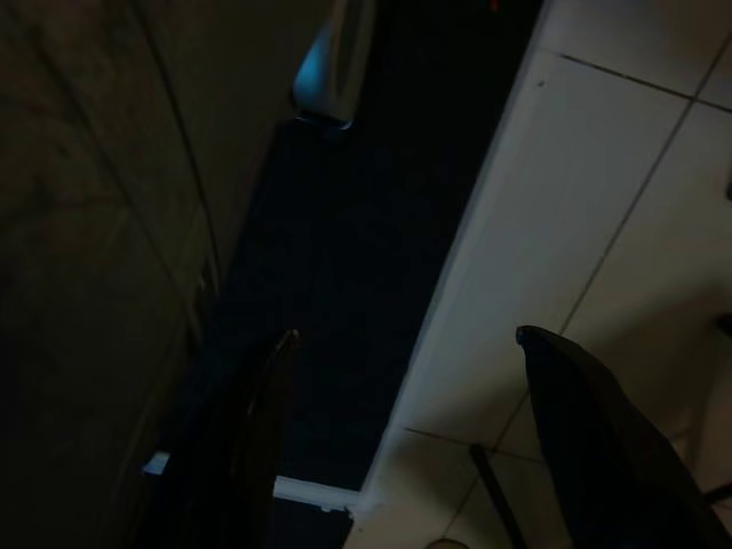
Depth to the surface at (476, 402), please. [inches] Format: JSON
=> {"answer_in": 32.4}
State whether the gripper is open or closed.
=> Open
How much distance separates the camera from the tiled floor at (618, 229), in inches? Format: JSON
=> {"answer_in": 27.8}
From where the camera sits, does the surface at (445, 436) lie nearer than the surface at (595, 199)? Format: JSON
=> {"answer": false}
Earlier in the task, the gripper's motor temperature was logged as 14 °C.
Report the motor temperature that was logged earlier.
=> The logged motor temperature was 14 °C.
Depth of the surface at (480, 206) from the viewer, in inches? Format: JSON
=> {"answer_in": 26.9}
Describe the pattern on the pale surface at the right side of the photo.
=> A grid of thin dark lines
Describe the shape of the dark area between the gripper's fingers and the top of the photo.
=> A long, slanted strip
